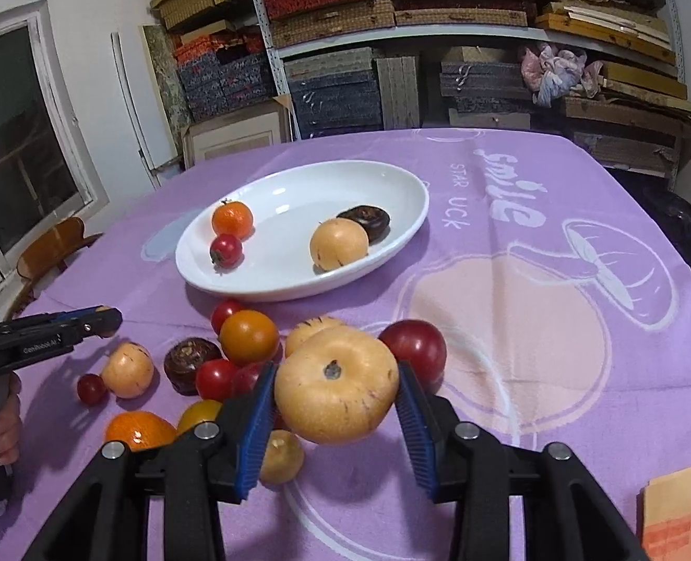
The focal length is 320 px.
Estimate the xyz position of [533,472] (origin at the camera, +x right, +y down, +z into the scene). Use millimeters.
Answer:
(50, 50, 62)

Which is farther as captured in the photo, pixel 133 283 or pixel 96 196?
pixel 96 196

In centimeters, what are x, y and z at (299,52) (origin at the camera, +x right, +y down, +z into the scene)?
(-18.7, -98.6, 112.5)

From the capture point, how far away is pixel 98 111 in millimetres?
988

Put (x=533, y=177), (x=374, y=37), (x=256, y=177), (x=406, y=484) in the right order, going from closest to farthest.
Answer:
(x=406, y=484), (x=533, y=177), (x=256, y=177), (x=374, y=37)

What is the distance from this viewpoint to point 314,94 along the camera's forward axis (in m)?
1.250

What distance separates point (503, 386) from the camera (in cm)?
16.1

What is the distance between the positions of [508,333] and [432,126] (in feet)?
4.330

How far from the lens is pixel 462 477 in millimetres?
63

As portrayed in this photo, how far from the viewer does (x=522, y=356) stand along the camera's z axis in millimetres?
174

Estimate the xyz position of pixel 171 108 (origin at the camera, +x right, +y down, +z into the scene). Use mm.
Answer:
(-923, -938, 1361)

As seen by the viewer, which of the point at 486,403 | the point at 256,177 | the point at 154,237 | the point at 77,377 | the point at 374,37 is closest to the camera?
the point at 486,403

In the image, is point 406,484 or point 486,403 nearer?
point 406,484

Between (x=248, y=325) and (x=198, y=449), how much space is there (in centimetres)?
12.9

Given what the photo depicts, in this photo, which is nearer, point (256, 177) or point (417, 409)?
point (417, 409)

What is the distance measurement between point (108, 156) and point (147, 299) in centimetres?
134.1

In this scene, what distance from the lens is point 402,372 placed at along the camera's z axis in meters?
0.112

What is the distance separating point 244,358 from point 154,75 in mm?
1766

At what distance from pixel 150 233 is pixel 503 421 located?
536 millimetres

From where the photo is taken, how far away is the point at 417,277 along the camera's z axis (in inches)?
9.79

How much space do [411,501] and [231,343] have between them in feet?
0.450

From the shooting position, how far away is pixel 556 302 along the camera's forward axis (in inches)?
7.87

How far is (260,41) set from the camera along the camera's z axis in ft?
4.146
